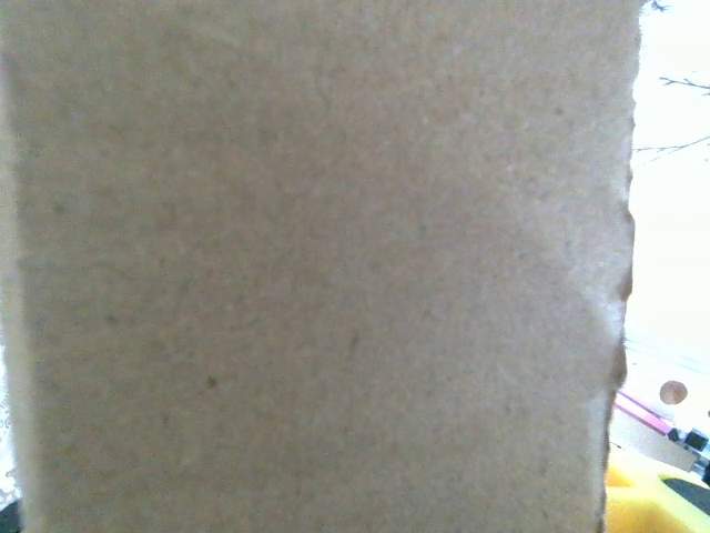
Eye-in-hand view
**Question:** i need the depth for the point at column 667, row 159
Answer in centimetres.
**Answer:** Around 12.0 cm.

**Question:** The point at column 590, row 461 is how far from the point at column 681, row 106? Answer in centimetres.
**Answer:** Around 8.7 cm.

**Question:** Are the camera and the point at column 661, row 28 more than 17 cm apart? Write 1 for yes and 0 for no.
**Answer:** 0

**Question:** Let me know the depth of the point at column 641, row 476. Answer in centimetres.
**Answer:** Around 6.2 cm.

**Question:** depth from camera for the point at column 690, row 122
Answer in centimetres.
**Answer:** Around 10.3 cm.

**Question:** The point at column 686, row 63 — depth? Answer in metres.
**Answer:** Around 0.089 m.

